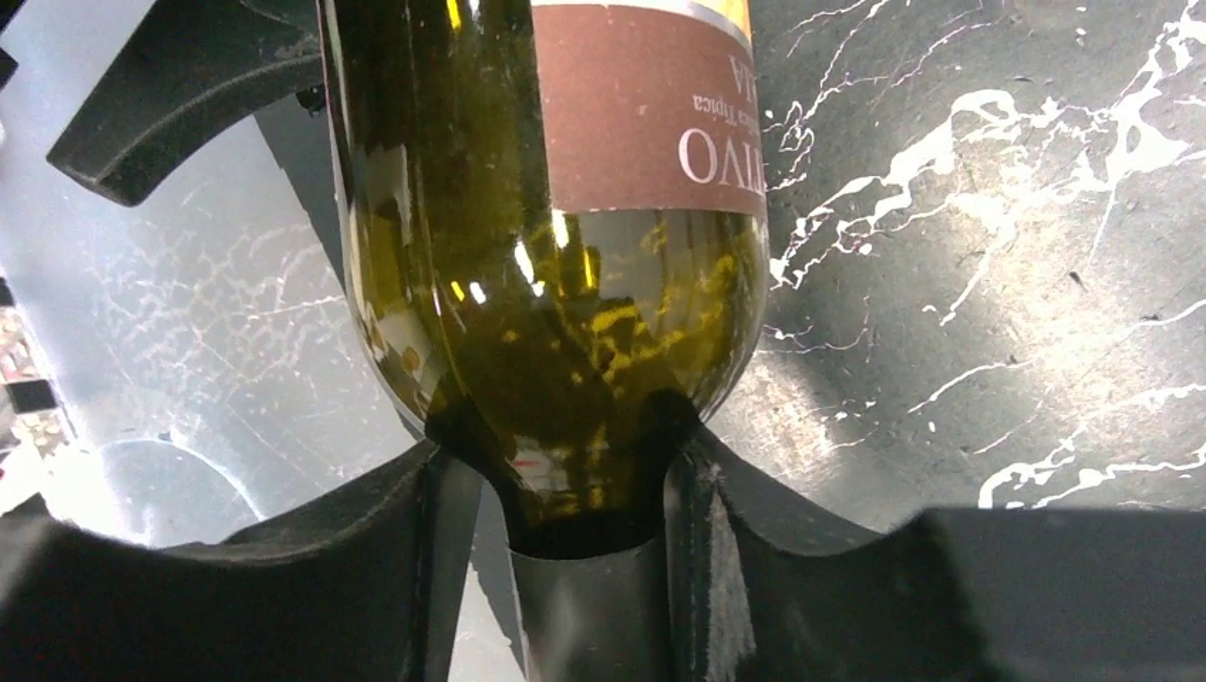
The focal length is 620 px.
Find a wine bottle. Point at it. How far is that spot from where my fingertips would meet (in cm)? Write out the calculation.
Where the fingertips would meet: pixel (571, 420), depth ≈ 14.9 cm
Wine bottle: pixel (551, 192), depth ≈ 10.0 cm
Forward = object depth − fingertip depth = 10.0 − 14.9 = -4.9 cm
Right of the fingertips ≈ -0.1 cm
Down from the fingertips ≈ -4.3 cm
Total distance = √(forward² + right² + down²) = √((-4.9)² + (-0.1)² + (-4.3)²) = 6.5 cm
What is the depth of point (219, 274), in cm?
44.1
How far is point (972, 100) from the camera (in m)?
0.24
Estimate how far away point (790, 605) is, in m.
0.05
